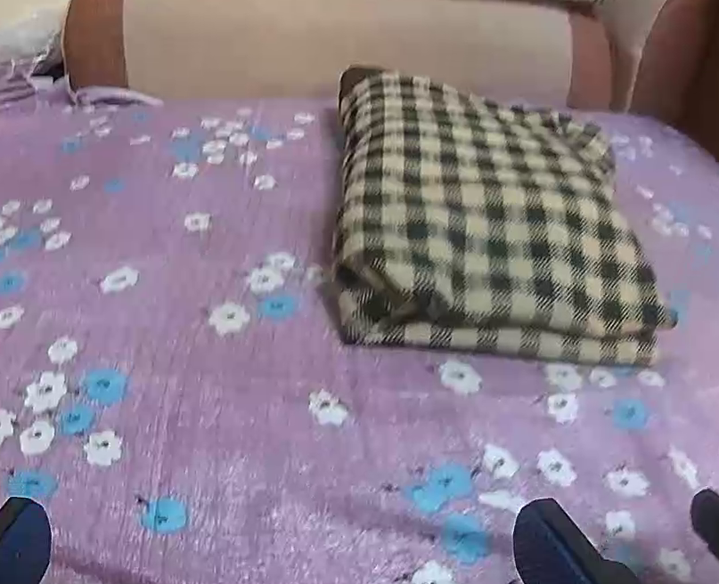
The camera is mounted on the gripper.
Input: Is the folded checked cloth at (484,222) farther from the camera than the spot at pixel (215,501), or is it the other way around?
Output: folded checked cloth at (484,222)
Input: From the camera's point of view, is the spot at pixel (280,479) or the spot at pixel (644,228) farther away?
Output: spot at pixel (644,228)
Input: distance camera the purple flowered sheet at (198,480)
(in mm)
Output: 218
Input: Would you say the spot at pixel (183,3) or the spot at pixel (130,367) is farther from the camera?
Output: spot at pixel (183,3)
Input: what is the distance from camera to the spot at pixel (80,384) minus the distance to the spot at pixel (224,489)
(in mm)
Output: 39
